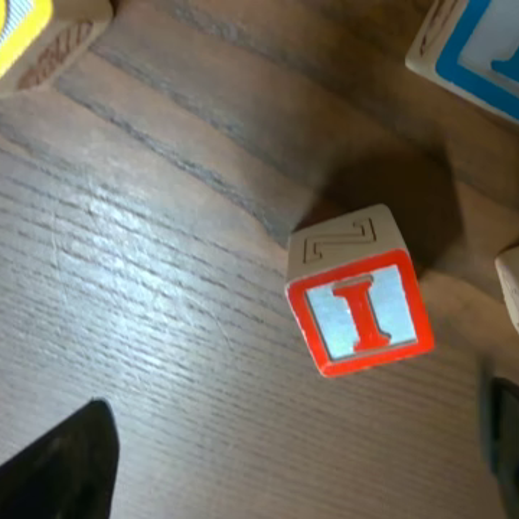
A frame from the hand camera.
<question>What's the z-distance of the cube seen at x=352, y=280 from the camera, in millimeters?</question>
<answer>109</answer>
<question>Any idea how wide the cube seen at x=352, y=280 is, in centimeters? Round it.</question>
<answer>3</answer>
